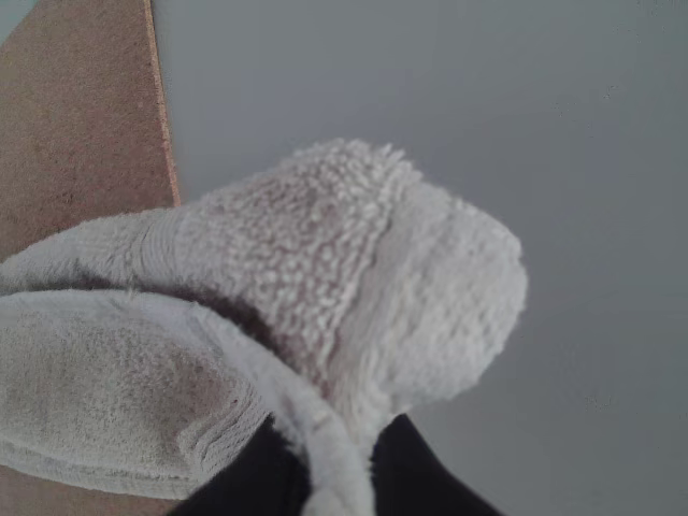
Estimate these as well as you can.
Is the point at 72,103 farther from the camera than the point at 653,343? Reply YES or NO.
Answer:
YES
ok so the point at 311,142 and the point at 654,210, which one is further away from the camera in this shot
Answer:
point at 311,142
Give the depth of the point at 492,146 relative to the camera. Report lengths in centimetres. Leave out the unit.
Answer:
14.1
Taking depth into account, what's the distance between the point at 492,146 and the point at 654,210 (centimetres)? Leave out the unit.
Answer:
4.4
Which is closer to where the photo was taken from, the point at 513,156 or the point at 276,127?
Answer:
point at 513,156
How much is the distance from the point at 513,156 to the point at 276,127 (centimetres)? Leave out the unit.
Answer:
6.9
